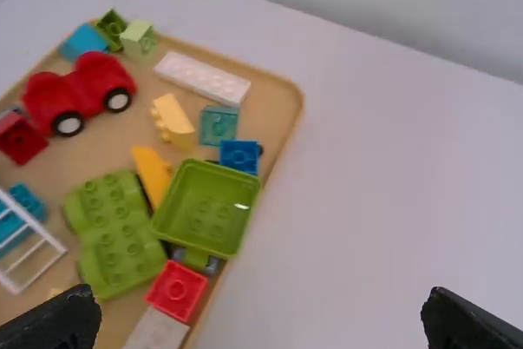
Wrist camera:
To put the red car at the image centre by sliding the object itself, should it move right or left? right
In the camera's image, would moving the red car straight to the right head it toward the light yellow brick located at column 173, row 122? yes
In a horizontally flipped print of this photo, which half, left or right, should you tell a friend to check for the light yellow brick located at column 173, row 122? right
